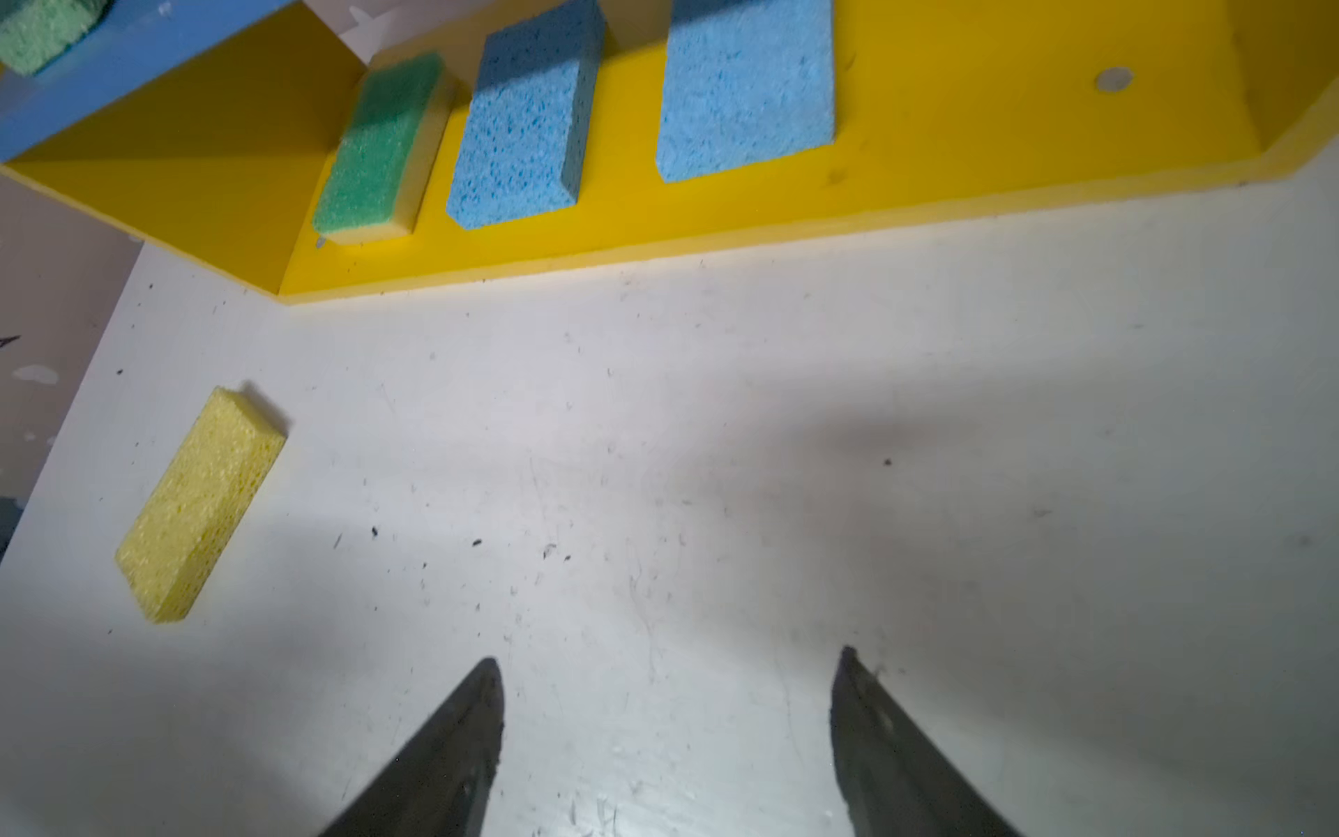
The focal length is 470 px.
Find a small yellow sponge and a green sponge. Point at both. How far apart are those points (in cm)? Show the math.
Small yellow sponge: pixel (183, 527), depth ~ 28.9 cm
Green sponge: pixel (369, 201), depth ~ 27.7 cm
Offset across the image ~ 22.0 cm
Depth offset = 28.9 - 27.7 = 1.2 cm
Total distance = sqrt(offset across the image**2 + depth offset**2) = sqrt(22.0**2 + 1.2**2) = 22.0 cm
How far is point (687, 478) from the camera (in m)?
0.189
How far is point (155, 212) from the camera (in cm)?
27.3
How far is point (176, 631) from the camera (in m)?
0.288
